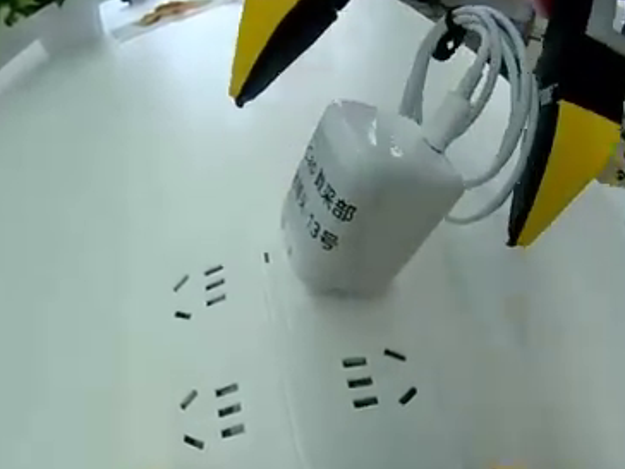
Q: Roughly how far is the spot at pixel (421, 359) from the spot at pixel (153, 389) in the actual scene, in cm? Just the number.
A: 10.5
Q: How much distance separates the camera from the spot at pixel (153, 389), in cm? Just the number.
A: 12.8
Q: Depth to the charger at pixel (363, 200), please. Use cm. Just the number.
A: 9.1
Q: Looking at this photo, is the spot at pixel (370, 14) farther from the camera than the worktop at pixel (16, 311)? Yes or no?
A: Yes.
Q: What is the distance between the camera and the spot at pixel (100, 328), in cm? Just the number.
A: 14.7
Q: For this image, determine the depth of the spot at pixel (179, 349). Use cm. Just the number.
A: 11.7
